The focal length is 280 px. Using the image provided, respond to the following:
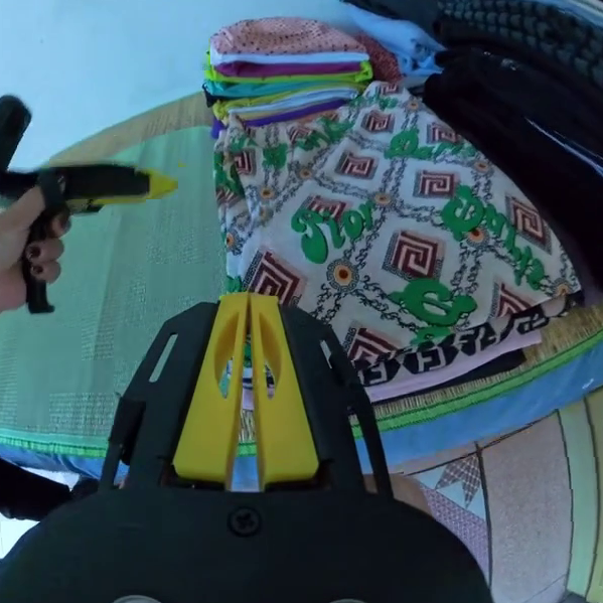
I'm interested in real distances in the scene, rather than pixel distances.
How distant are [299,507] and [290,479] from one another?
0.043 feet

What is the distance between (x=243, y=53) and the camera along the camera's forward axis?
0.615m

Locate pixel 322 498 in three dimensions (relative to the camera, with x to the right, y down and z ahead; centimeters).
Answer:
(0.6, 4.0, 5.0)

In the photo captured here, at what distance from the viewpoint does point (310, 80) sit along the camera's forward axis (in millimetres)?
698

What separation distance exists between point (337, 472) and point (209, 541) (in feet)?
0.109

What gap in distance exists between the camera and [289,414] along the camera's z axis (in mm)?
73

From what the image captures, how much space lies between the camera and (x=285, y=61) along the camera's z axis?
662 mm

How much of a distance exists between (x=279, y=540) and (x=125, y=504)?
3.1 centimetres

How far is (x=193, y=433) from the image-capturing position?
6.2 cm

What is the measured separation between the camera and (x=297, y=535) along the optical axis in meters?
0.043

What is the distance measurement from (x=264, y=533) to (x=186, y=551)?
0.049ft

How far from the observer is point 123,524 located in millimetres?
36

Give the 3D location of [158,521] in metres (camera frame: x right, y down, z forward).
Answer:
(-0.025, 0.043, 0.039)

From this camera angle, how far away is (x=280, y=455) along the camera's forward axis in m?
0.063

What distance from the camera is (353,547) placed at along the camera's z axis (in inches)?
1.65

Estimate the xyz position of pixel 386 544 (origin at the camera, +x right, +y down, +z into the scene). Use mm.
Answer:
(19, 47, 43)

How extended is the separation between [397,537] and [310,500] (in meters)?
0.020
